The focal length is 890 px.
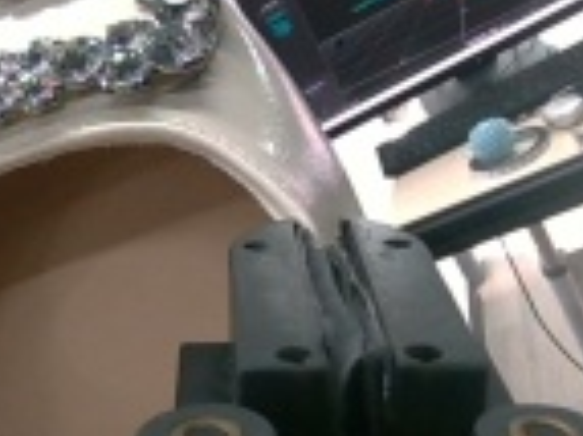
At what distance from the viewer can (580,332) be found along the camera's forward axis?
1.616 metres

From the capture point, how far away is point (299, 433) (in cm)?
8.0

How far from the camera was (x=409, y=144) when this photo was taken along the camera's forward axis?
1.390 m

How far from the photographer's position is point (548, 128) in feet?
3.856

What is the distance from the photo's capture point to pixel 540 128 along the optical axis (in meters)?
1.185

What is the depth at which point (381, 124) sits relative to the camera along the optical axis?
1505 millimetres

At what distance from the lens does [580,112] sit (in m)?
1.164

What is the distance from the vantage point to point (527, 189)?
901 mm
